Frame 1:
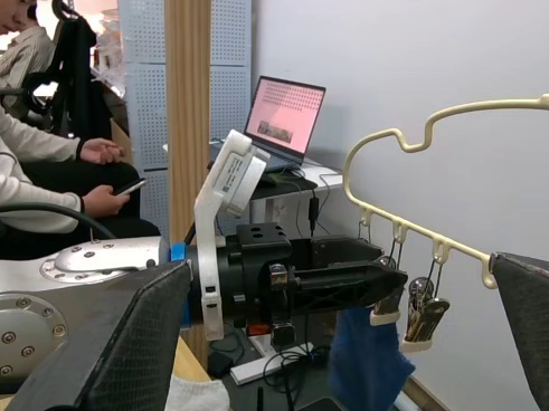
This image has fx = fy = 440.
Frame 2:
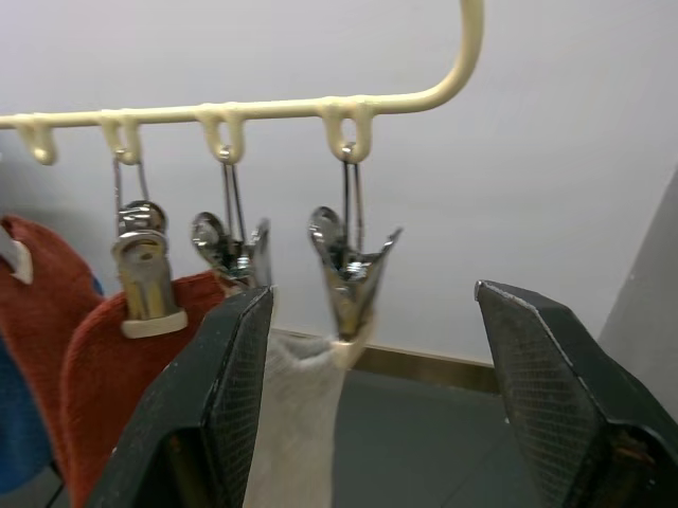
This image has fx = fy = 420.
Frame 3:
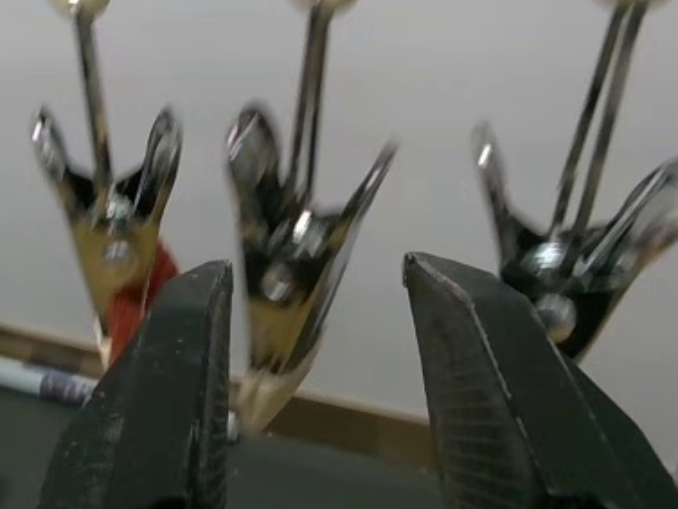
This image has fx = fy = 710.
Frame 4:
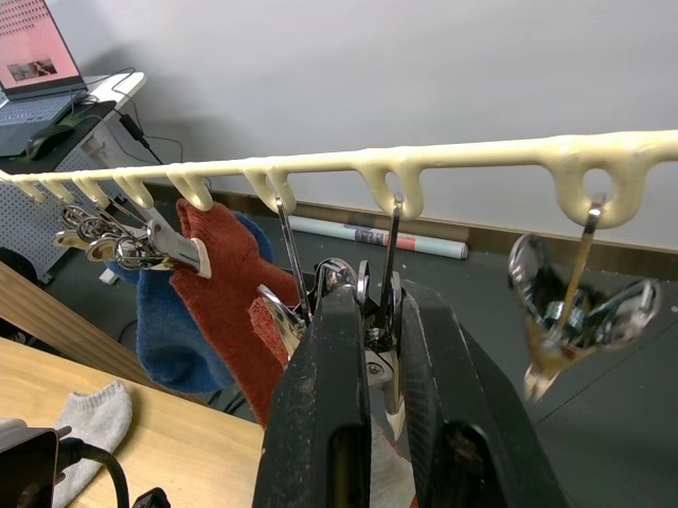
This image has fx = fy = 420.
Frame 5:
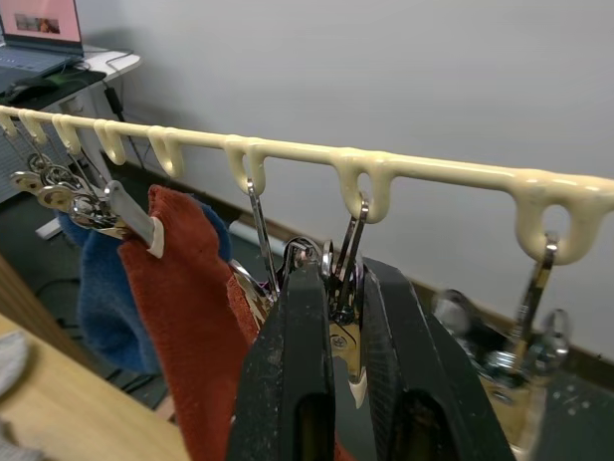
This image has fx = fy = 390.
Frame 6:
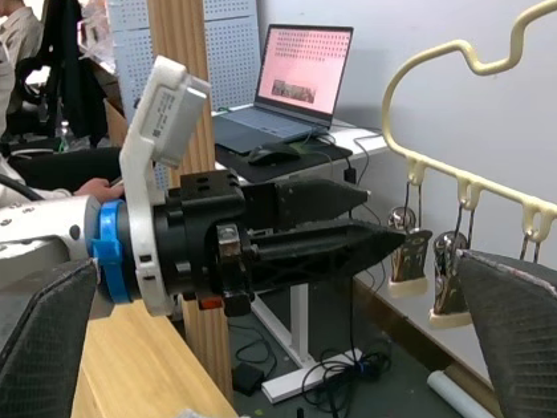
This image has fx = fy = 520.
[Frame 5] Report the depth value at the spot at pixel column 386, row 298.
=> 7.9 cm
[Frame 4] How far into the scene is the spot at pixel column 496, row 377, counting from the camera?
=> 6.7 cm
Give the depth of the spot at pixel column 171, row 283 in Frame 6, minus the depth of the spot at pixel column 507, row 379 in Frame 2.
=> 14.6 cm
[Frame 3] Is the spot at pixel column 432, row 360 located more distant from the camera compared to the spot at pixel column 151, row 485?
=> yes
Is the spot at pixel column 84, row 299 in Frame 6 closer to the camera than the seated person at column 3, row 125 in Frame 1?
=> yes
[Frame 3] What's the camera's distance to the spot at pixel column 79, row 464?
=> 6.4 cm
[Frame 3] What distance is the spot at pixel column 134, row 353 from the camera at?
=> 7.6 cm
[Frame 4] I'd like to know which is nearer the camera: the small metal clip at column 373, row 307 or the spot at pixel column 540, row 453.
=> the spot at pixel column 540, row 453
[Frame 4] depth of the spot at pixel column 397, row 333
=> 9.6 cm
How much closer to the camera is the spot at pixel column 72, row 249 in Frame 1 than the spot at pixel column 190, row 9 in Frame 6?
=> 21.1 cm
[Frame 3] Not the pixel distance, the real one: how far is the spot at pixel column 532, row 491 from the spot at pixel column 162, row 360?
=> 3.8 cm
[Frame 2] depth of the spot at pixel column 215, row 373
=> 6.7 cm
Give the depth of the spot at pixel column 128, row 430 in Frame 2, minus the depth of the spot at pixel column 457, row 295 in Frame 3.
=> -2.9 cm
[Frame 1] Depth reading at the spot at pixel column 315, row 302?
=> 25.7 cm
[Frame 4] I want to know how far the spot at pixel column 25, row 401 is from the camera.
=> 45.7 cm
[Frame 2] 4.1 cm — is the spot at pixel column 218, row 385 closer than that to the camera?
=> no
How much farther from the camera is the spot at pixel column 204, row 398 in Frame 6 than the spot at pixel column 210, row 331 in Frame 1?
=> 24.3 cm
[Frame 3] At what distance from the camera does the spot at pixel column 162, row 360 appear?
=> 7.4 cm
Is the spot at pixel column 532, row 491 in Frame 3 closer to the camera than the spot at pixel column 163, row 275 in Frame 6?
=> yes
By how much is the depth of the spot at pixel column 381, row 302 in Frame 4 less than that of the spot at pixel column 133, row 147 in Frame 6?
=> 12.5 cm
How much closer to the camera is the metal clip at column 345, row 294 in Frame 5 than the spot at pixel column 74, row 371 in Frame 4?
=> 36.4 cm
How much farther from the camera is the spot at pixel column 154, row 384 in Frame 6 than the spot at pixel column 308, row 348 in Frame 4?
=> 43.5 cm
